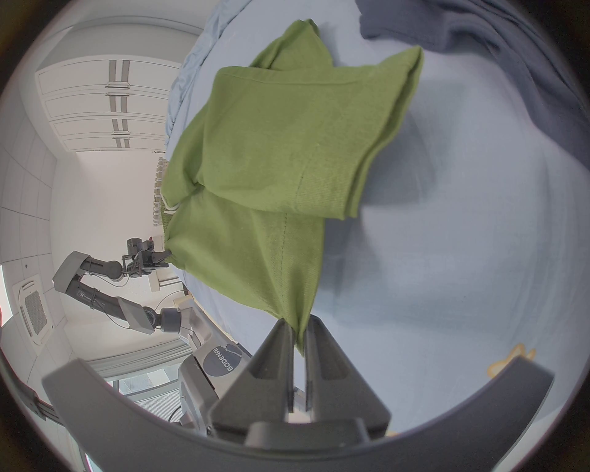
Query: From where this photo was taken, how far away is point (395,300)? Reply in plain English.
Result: From the look of it, point (395,300) is 0.07 meters from the camera.
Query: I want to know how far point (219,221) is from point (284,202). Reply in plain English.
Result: Measured point to point, point (219,221) and point (284,202) are 0.11 meters apart.
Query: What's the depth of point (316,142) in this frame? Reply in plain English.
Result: From the viewpoint of this photo, point (316,142) is 0.07 meters away.
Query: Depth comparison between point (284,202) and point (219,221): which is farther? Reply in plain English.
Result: Comparing point (219,221) and point (284,202), the more distant object is point (219,221).
